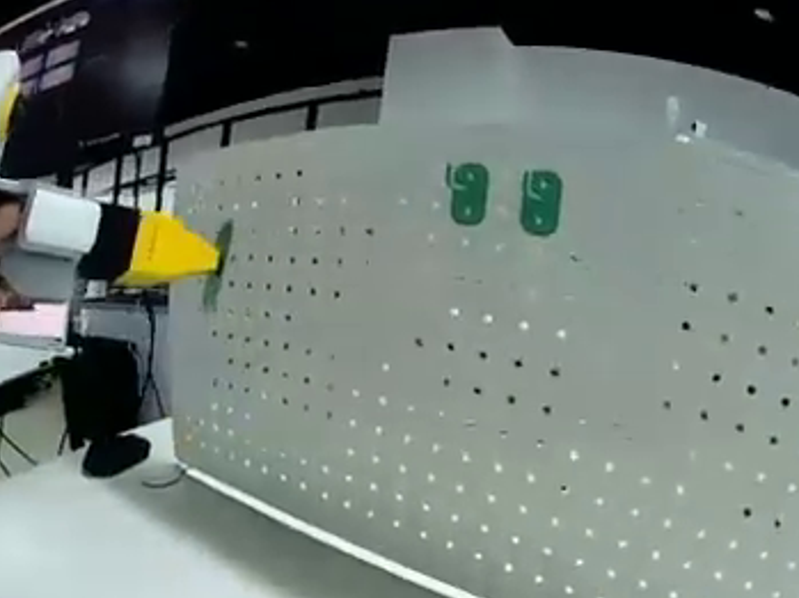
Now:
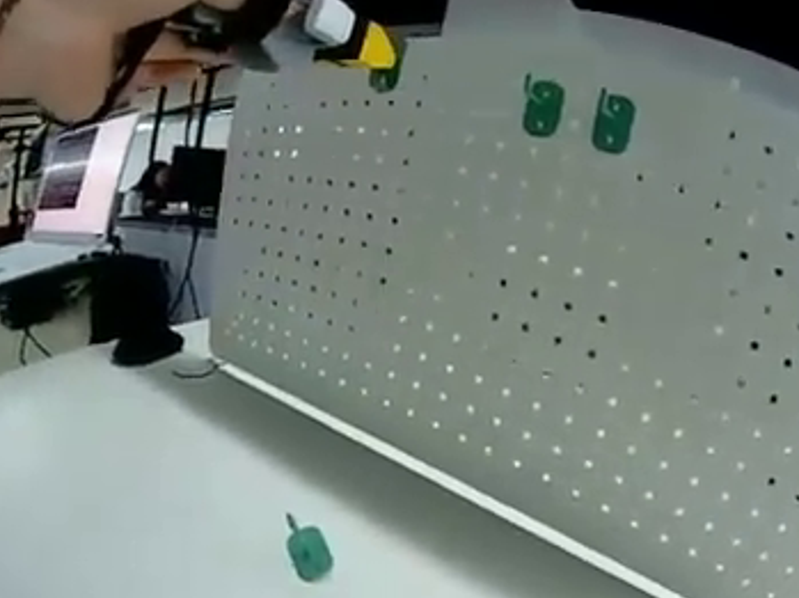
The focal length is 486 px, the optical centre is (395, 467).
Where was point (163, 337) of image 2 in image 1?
[130, 443]
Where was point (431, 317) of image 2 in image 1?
[381, 420]
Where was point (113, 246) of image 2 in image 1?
[73, 347]
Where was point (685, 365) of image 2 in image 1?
[635, 445]
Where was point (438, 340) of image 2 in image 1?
[391, 442]
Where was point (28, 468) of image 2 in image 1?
[12, 594]
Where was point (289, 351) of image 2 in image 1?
[250, 457]
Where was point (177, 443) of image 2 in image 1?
[150, 560]
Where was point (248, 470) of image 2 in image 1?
[220, 585]
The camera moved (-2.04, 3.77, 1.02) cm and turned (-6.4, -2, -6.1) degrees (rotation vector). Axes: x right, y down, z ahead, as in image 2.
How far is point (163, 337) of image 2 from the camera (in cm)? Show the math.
Match in image 1: (130, 443)
Lens distortion: too large to triangulate
Depth by eye ≈ 57.3 cm
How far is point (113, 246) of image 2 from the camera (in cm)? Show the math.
Match in image 1: (73, 347)
Lens distortion: too large to triangulate
Depth by eye ≈ 62.8 cm
